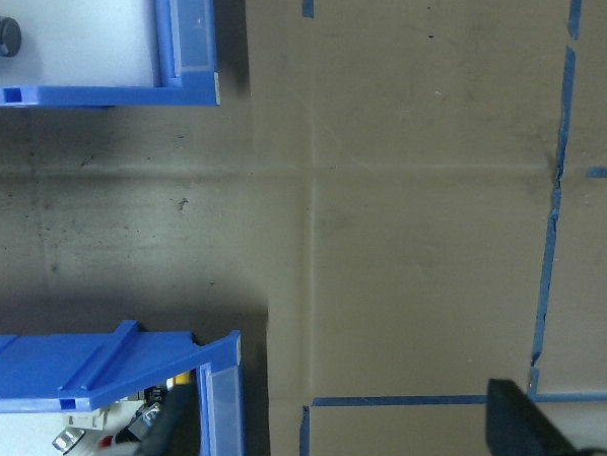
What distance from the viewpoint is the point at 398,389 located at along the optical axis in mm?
488

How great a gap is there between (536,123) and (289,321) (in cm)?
29.9

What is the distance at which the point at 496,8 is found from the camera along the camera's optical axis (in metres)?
0.407

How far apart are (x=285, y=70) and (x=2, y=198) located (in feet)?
0.937

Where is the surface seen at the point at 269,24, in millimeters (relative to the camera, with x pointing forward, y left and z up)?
(406, 30, 176)

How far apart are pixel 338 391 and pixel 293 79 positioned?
0.312 m

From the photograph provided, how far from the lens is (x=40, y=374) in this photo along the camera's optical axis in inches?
14.86

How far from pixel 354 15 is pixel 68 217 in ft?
1.045

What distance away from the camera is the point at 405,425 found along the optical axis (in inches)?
19.58

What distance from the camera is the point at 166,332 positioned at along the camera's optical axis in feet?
1.524

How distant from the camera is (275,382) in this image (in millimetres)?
482

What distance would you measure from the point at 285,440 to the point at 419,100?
369 mm

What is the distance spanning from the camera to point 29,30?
0.389 metres

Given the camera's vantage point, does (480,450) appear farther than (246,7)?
Yes

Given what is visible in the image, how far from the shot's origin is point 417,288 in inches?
18.24

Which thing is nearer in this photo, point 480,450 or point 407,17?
point 407,17

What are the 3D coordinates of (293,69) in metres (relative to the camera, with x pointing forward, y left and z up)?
(0.415, 0.009, 0.140)

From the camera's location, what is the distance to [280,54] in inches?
16.20

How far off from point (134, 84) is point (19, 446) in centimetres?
36.6

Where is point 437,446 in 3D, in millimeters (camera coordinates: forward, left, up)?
(504, -144, -234)
